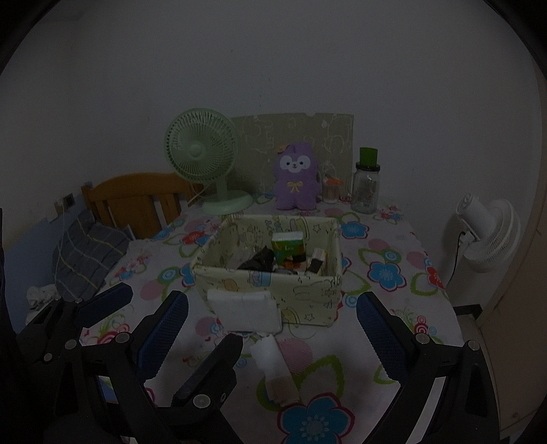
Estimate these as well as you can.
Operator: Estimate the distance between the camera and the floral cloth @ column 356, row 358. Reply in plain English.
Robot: Looking through the camera, the floral cloth @ column 356, row 358 is about 0.227 m away.
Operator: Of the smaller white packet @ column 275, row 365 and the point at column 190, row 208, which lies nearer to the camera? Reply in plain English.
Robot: Of the smaller white packet @ column 275, row 365 and the point at column 190, row 208, the shallower in depth is the smaller white packet @ column 275, row 365.
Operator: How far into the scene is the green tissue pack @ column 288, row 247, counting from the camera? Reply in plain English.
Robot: The distance between the lens and the green tissue pack @ column 288, row 247 is 0.344 m.
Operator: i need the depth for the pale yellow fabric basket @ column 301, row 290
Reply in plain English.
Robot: From the lens, the pale yellow fabric basket @ column 301, row 290 is about 0.243 m away.
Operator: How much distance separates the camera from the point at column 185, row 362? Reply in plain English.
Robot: Looking through the camera, the point at column 185, row 362 is about 0.236 m away.
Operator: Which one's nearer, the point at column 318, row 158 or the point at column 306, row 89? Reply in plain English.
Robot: When the point at column 318, row 158 and the point at column 306, row 89 are compared by distance to the camera, the closer is the point at column 306, row 89.
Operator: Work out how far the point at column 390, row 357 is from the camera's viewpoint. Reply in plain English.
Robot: The camera's distance to the point at column 390, row 357 comes out to 0.069 m.
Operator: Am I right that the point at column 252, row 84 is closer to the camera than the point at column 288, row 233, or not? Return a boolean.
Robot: false
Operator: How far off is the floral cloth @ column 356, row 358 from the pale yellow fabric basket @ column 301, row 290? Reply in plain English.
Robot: A string stretched from the pale yellow fabric basket @ column 301, row 290 to the floral cloth @ column 356, row 358 would measure 0.125 m.
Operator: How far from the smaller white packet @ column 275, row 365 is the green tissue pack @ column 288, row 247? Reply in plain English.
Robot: The smaller white packet @ column 275, row 365 lies at a distance from the green tissue pack @ column 288, row 247 of about 0.187 m.
